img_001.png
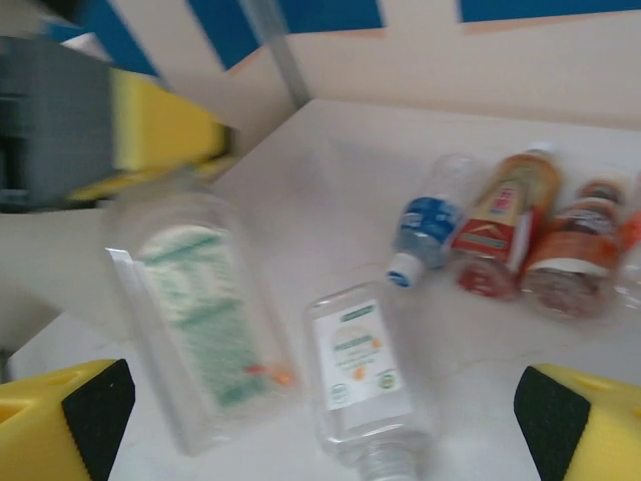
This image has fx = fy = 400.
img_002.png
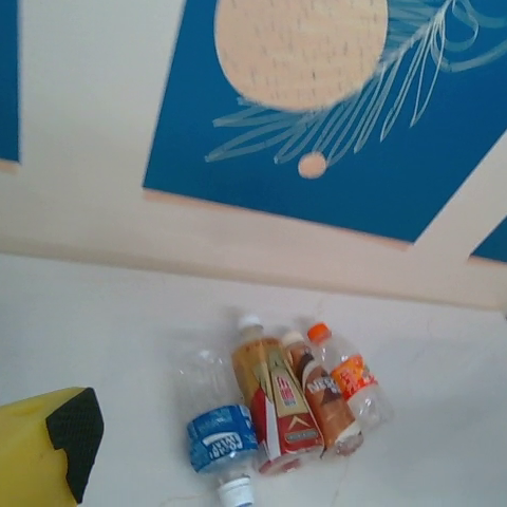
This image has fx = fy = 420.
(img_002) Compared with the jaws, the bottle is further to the right in the image.
